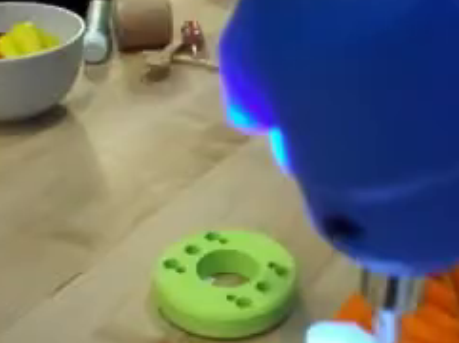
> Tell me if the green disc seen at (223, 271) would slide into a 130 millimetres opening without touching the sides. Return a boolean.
true
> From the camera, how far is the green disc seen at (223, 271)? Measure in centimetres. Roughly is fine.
44 centimetres
